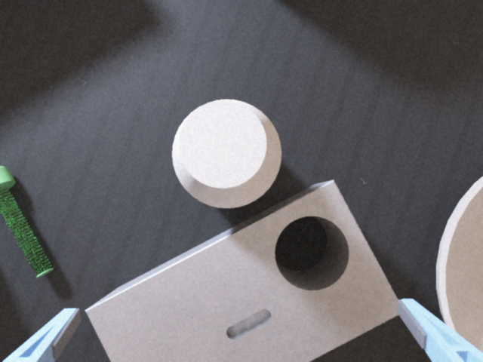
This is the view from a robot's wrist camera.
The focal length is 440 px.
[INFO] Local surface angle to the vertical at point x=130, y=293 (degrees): 90
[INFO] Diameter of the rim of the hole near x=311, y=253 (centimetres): 3.3
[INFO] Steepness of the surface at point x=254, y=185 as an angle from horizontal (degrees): 65
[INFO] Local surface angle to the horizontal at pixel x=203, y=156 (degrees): 0
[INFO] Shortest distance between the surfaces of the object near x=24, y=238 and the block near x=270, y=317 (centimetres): 3.6
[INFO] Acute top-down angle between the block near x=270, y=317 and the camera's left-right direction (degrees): 28
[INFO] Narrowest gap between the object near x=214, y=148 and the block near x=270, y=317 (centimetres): 0.8
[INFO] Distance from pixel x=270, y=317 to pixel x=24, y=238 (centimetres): 14.0
